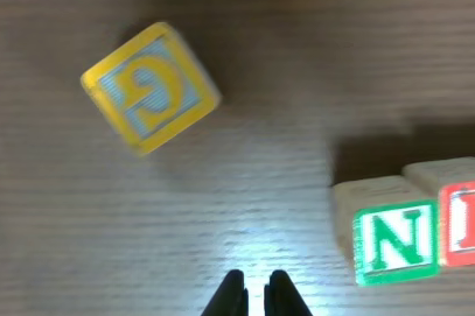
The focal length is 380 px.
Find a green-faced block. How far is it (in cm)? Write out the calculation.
Location: (395, 227)
Edges: (354, 247), (437, 238)
Size in the image = √((437 − 354)² + (247 − 238)²) = 83 px
Actual size ≈ 2.8 cm
Depth = focal length × actual size ÷ size in the image = 380 × 2.8 ÷ 83 = 12.8 cm
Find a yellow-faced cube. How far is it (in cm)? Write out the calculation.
Location: (148, 85)
Edges: (109, 119), (195, 57)
Size in the image = √((195 − 109)² + (119 − 57)²) = 106 px
Actual size ≈ 3.2 cm
Depth = focal length × actual size ÷ size in the image = 380 × 3.2 ÷ 106 = 11.5 cm
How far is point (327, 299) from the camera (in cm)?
16.4
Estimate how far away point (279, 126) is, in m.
0.15
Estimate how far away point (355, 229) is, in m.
0.13
